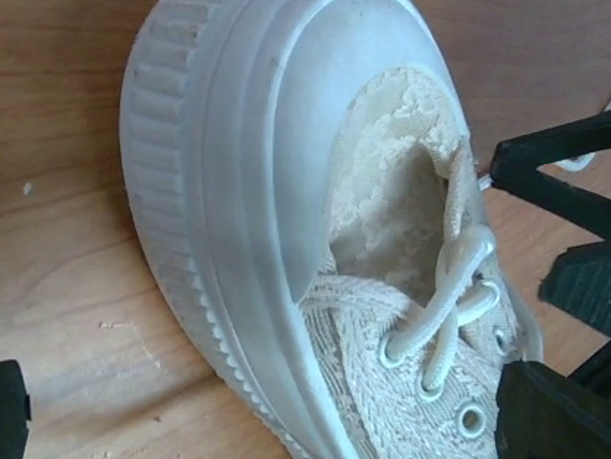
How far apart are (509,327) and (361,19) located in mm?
98

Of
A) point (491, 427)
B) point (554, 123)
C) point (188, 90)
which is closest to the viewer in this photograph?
point (188, 90)

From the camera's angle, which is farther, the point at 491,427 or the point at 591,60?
the point at 591,60

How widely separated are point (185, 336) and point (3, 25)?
0.297 feet

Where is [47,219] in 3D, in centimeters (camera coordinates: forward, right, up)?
(12.7, -5.9, 0.2)

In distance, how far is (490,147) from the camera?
264 mm

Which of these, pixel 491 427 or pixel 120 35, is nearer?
pixel 120 35

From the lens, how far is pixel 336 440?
5.57 inches

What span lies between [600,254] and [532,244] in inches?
6.18

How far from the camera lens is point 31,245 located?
0.410 ft

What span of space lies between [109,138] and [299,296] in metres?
0.060

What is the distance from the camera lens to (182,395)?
0.524 feet

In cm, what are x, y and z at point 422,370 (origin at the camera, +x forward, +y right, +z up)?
(14.7, 2.9, -3.5)

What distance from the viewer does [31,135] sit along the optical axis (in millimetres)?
122

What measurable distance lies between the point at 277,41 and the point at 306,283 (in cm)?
5.0

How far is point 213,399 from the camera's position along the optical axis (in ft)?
0.549

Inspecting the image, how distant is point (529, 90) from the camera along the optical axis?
285 mm

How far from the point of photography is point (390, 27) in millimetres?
126

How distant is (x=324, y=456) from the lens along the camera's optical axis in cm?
15.0

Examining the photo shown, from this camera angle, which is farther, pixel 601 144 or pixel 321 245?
pixel 601 144

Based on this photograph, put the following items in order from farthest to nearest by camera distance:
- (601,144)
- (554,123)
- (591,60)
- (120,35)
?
1. (591,60)
2. (554,123)
3. (601,144)
4. (120,35)

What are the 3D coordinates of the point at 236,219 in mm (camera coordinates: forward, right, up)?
(114, -14, 2)

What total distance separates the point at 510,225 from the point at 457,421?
155 millimetres
